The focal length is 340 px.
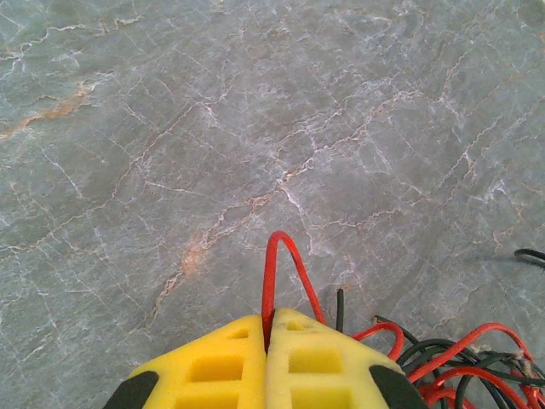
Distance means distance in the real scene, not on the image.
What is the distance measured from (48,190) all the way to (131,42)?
0.310ft

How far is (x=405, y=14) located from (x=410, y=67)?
51 mm

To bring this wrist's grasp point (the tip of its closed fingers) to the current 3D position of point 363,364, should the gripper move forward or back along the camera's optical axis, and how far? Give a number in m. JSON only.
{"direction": "back", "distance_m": 0.030}

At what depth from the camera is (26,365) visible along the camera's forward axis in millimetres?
133

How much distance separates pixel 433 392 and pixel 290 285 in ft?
0.295

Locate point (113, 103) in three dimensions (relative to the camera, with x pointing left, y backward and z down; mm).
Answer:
(81, -174, -53)

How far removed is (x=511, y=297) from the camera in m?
0.207

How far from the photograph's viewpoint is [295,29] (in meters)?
0.222

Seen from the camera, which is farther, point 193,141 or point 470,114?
point 470,114

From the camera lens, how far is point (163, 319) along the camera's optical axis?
0.151m

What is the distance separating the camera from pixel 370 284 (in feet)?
0.604

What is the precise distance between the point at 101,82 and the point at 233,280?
0.125 metres

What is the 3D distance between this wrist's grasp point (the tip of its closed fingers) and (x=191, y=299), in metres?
0.074

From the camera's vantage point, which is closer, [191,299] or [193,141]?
[191,299]

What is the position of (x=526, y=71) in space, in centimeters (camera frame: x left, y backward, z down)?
(-21.6, -27.8, -11.2)

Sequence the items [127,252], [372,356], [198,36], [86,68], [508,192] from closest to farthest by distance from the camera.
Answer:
[372,356] → [127,252] → [86,68] → [198,36] → [508,192]

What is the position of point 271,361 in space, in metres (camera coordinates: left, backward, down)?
(-0.001, -0.065, 0.030)

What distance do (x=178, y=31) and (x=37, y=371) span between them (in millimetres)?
186

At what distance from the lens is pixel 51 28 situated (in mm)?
177

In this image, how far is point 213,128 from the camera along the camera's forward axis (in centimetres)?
18.5

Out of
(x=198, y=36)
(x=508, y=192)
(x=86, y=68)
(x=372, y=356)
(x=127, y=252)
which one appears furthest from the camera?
(x=508, y=192)

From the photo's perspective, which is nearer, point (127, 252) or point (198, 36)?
point (127, 252)

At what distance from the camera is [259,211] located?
7.03 inches

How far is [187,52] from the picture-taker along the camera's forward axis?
0.640 feet

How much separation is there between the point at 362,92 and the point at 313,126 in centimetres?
4.8

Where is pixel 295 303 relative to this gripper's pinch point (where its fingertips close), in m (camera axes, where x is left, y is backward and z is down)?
(-0.012, -0.076, 0.015)

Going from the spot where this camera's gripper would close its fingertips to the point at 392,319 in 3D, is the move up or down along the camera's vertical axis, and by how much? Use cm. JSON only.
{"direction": "down", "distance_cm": 2.7}
